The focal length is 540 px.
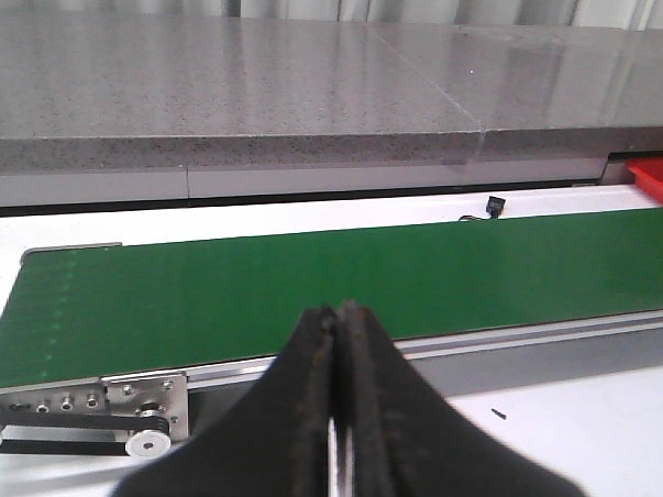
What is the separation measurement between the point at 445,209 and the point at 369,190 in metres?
0.103

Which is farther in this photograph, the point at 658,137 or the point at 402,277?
the point at 658,137

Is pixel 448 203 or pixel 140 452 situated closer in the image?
pixel 140 452

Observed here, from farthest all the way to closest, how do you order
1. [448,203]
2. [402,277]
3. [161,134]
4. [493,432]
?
[448,203] → [161,134] → [402,277] → [493,432]

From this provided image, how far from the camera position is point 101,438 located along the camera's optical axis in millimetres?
362

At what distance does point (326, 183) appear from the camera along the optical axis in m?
0.697

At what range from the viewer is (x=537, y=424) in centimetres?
43.4

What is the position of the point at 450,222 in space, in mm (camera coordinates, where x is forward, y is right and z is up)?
(541, 119, 26)

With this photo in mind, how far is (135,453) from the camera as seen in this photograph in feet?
1.182

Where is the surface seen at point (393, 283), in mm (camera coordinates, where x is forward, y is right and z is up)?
(458, 52, -29)

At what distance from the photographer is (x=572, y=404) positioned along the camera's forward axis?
0.453m

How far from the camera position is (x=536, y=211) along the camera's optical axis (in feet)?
2.348

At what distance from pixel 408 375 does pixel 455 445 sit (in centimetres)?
2.1

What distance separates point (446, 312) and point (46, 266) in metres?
0.325

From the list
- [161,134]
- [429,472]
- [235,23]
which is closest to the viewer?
[429,472]

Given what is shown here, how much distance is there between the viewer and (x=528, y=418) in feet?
1.443

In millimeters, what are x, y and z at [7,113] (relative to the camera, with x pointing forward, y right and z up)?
(620, -372, 155)

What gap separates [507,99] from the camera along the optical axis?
0.795m

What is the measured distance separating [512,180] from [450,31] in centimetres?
55.5

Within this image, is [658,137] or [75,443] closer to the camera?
[75,443]

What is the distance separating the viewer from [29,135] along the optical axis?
0.576m

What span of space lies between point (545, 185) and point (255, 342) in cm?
55.6

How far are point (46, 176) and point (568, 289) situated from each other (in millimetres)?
553
